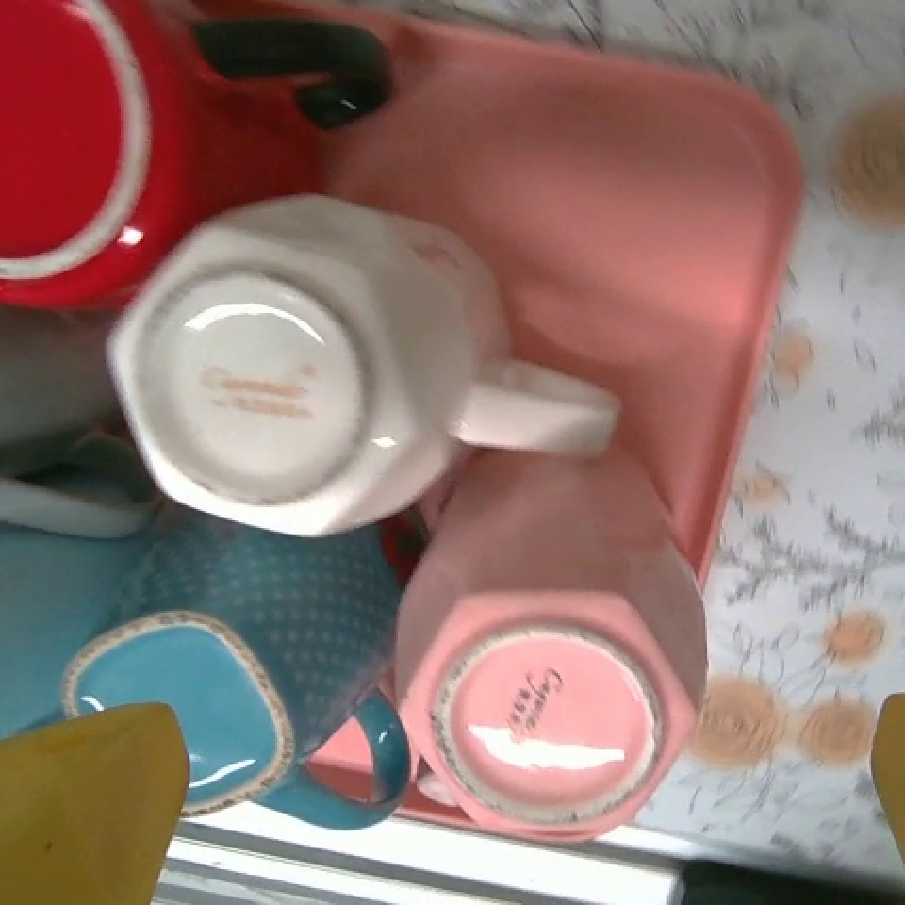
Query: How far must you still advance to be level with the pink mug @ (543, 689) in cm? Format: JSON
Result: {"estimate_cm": 4.7}
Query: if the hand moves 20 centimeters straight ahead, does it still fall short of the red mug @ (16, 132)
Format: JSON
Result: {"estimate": false}
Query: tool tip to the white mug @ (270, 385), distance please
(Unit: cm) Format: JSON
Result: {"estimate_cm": 8.3}
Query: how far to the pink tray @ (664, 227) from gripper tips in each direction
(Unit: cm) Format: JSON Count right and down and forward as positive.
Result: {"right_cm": 4.6, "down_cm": -3.7, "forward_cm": 17.3}
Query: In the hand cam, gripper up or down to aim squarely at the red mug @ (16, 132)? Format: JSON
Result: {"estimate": "up"}
